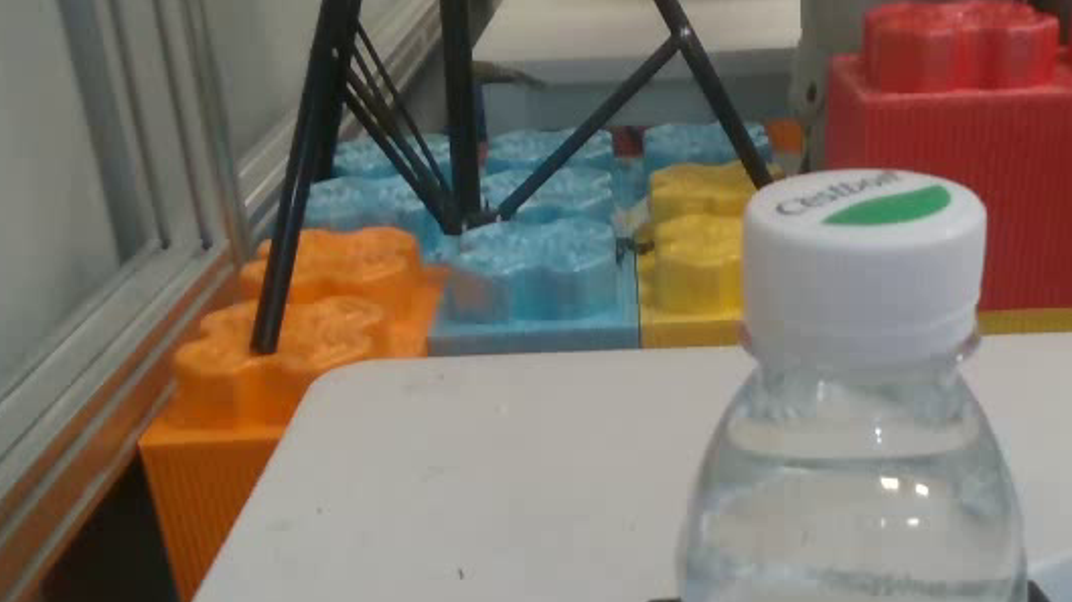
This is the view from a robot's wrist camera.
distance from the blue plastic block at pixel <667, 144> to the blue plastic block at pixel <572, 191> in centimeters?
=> Around 17 centimeters.
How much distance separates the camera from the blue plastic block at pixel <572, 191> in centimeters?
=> It's roughly 100 centimeters from the lens.
